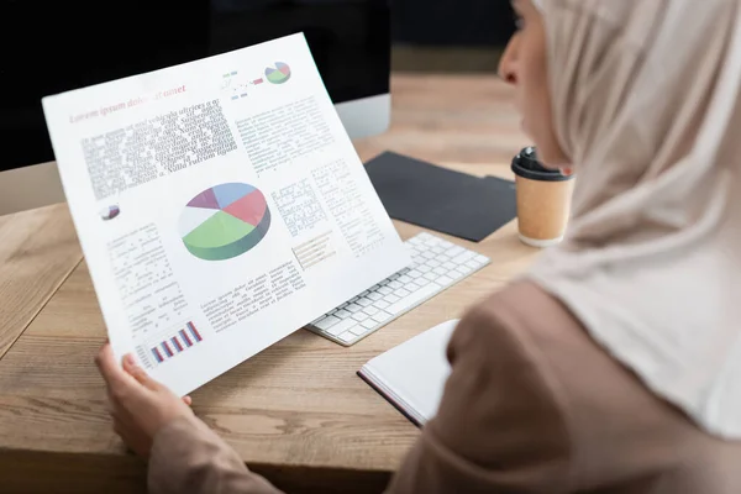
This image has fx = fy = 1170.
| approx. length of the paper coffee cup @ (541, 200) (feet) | 0.4 |
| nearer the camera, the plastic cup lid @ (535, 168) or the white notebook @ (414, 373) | white notebook |
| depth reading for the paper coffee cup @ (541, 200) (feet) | 4.4 |
